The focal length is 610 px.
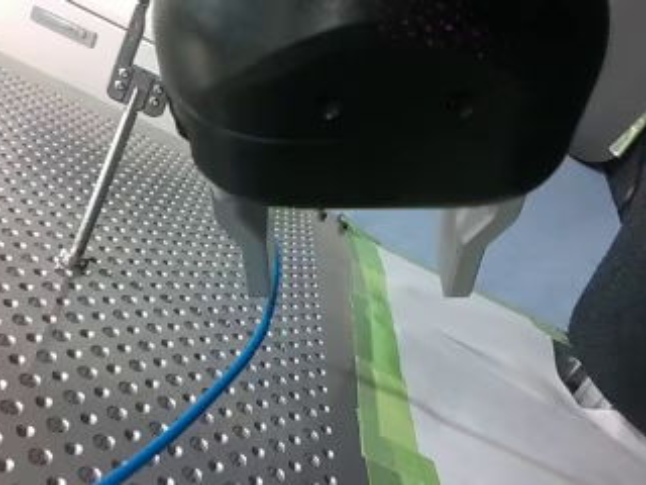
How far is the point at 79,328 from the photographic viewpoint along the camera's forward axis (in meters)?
0.317

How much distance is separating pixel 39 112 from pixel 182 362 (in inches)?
14.57

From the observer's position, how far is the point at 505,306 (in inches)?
32.25

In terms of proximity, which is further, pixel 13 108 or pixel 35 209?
pixel 13 108

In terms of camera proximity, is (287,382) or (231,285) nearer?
(287,382)

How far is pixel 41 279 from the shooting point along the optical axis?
1.113 feet

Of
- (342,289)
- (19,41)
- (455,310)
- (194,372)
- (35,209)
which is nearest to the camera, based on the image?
(194,372)

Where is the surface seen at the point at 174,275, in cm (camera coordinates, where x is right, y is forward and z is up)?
(-10.2, 42.0, -2.3)

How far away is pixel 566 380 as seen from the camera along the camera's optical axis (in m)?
0.746

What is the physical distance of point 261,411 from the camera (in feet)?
1.080

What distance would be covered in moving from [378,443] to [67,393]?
177 millimetres

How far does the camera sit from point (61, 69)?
1.092 m

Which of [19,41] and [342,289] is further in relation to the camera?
[19,41]

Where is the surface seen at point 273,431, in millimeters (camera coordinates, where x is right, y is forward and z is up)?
(-26, 319, -99)

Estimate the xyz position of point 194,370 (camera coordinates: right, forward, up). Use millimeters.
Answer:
(-70, 333, -70)

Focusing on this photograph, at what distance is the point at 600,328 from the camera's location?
0.752 metres

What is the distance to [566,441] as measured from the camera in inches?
20.95

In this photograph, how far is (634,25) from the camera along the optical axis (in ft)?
3.907

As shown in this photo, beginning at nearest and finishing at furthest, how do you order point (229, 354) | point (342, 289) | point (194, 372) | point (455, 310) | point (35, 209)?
1. point (194, 372)
2. point (229, 354)
3. point (35, 209)
4. point (342, 289)
5. point (455, 310)

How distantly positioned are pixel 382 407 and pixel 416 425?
0.027 m

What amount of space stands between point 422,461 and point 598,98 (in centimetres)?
106.3

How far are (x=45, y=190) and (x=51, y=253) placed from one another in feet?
0.299

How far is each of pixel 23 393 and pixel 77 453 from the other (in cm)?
3.7
